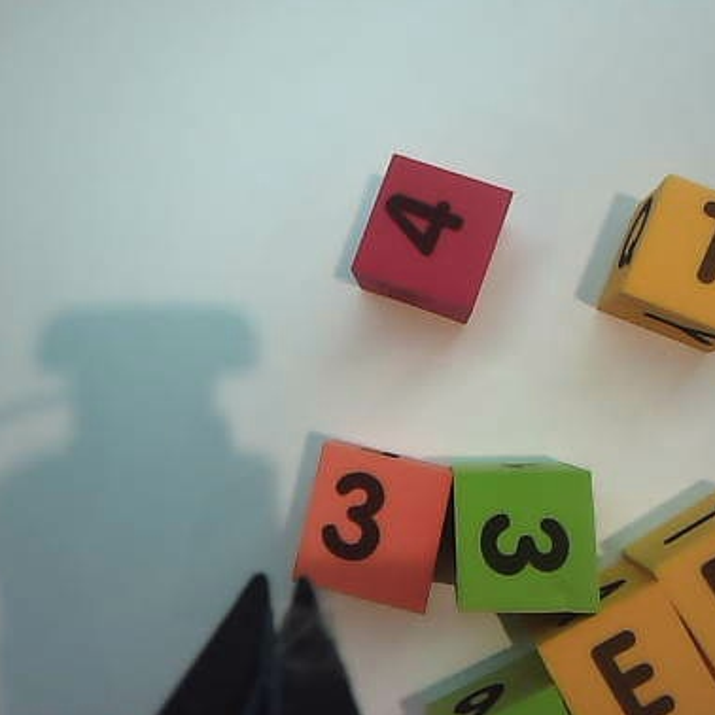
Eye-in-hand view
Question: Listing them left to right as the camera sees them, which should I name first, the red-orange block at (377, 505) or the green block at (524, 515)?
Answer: the red-orange block

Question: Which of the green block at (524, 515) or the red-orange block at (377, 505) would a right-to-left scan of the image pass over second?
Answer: the red-orange block

